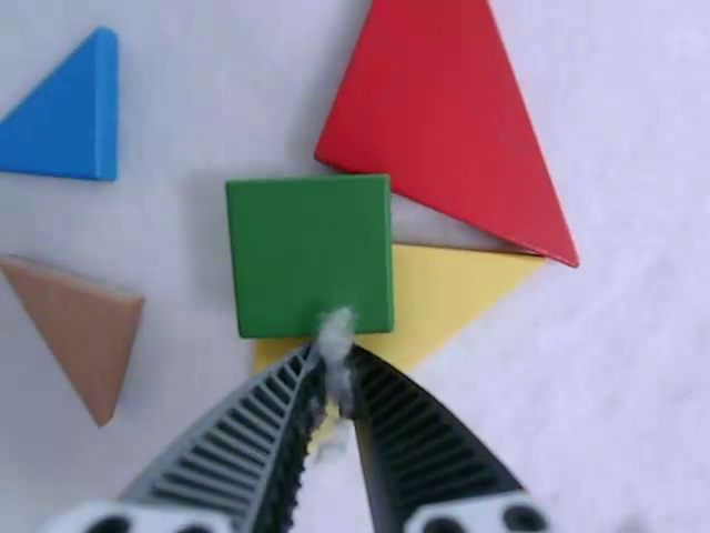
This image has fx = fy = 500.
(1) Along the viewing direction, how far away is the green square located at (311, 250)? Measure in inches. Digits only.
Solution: 4.0
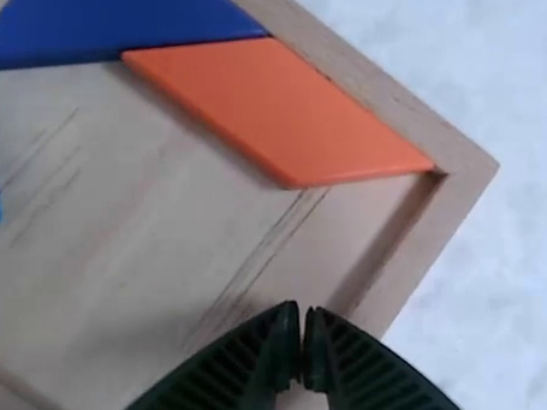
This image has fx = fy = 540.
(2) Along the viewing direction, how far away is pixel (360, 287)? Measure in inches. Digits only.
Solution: 5.0
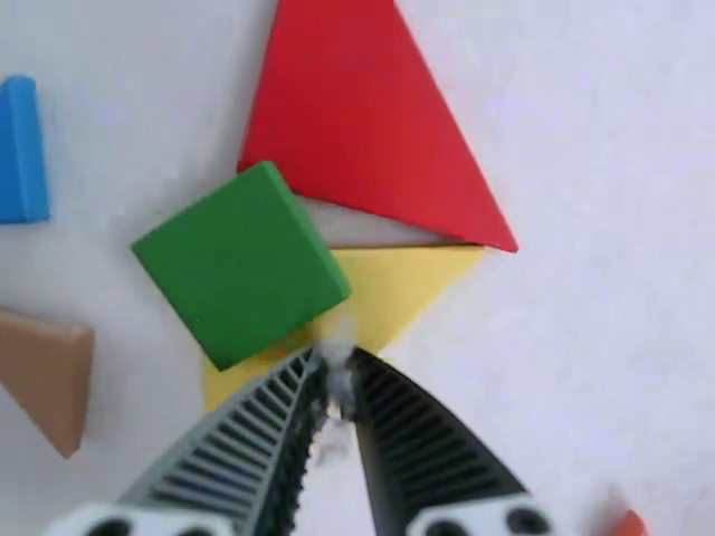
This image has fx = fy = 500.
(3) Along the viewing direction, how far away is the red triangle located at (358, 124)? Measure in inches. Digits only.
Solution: 4.4
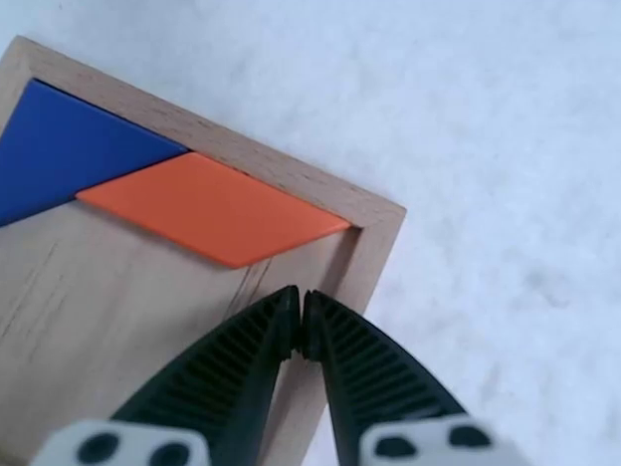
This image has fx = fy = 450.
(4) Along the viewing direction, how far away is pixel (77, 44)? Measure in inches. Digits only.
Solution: 5.3
